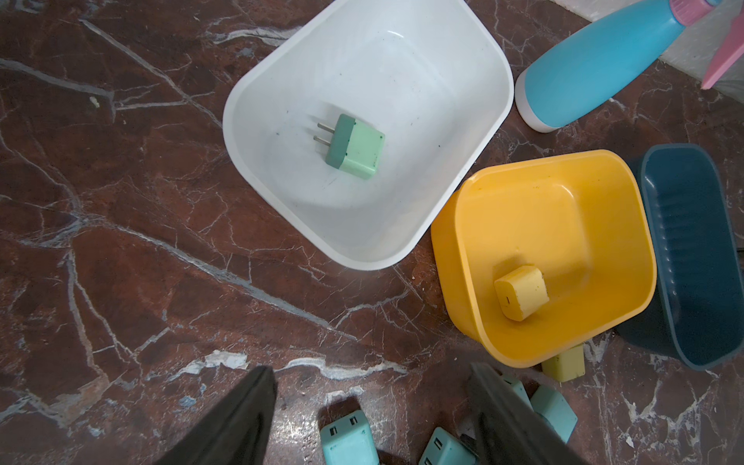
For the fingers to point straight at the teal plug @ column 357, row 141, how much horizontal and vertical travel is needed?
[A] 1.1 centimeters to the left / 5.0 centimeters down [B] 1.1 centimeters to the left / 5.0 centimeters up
[B]
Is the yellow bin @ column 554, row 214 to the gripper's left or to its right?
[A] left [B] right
[B]
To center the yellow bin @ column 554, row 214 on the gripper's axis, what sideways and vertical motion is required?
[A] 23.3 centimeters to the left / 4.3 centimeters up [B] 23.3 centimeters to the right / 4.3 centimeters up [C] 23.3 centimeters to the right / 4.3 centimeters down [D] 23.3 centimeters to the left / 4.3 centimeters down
[C]
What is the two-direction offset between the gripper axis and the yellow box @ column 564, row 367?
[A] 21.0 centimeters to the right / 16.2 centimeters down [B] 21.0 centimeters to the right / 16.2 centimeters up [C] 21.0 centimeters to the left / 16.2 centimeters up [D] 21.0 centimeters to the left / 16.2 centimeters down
[A]
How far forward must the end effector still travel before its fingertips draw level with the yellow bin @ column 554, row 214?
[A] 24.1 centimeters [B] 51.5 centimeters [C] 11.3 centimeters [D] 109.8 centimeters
[A]
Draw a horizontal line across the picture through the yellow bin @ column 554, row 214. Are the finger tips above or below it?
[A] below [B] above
[A]
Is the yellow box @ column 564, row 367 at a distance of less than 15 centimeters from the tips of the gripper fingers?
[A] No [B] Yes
[A]
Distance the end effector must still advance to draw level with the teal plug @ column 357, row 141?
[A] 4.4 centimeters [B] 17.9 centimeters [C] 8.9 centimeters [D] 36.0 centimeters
[B]
